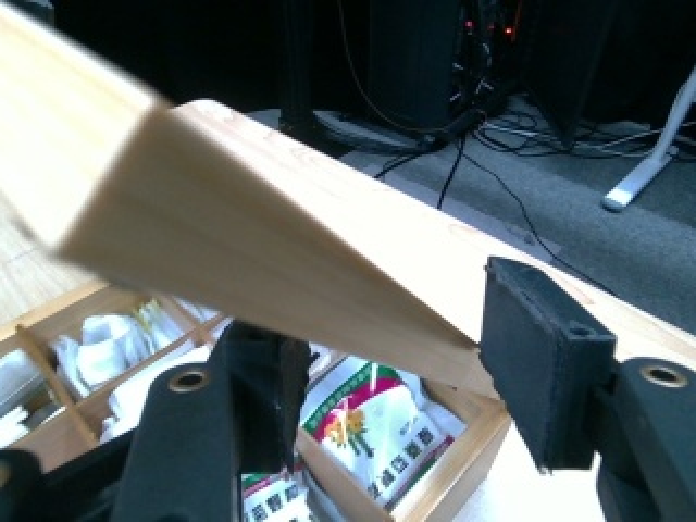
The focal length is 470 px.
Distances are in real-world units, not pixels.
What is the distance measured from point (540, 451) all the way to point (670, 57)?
212.2 cm

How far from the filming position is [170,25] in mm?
1481

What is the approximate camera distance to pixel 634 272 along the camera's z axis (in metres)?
1.314

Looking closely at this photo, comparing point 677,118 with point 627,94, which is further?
point 627,94

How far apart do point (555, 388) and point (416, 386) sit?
0.568ft

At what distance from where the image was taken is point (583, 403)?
73mm

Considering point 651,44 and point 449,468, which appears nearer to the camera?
point 449,468

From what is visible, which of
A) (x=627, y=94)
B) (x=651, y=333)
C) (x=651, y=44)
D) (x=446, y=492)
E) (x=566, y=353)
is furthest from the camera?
(x=627, y=94)

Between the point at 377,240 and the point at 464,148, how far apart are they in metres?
1.497

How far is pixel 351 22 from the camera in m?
1.526

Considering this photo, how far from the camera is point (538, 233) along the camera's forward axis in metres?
1.443

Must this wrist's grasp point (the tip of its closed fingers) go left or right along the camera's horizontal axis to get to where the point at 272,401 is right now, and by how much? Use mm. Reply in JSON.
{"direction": "left", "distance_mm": 22}

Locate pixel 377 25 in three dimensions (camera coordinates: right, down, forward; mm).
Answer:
(96, -767, 1530)

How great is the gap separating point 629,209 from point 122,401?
5.484 feet

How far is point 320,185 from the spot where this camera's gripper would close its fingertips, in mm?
388

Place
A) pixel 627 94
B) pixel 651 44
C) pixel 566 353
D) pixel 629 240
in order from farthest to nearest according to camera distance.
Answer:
pixel 627 94 > pixel 651 44 > pixel 629 240 > pixel 566 353

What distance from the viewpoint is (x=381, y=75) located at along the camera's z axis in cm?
163.4

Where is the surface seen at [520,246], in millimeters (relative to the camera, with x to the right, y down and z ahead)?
(516, -42, 1401)

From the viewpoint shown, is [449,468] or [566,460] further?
[449,468]

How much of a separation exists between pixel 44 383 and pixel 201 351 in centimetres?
9.6

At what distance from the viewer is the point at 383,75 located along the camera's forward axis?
5.355 ft

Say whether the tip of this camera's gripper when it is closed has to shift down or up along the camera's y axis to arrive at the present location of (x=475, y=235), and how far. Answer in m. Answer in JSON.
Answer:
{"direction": "up", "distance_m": 0.029}

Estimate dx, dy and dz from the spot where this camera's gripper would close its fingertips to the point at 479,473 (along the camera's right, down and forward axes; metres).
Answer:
(0.057, 0.102, 0.128)

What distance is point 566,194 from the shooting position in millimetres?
1589

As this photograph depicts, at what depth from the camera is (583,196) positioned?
157.4 centimetres

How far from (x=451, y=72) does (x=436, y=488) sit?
1579 mm

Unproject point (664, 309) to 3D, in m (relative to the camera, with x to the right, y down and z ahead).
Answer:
(0.829, 0.128, 1.217)
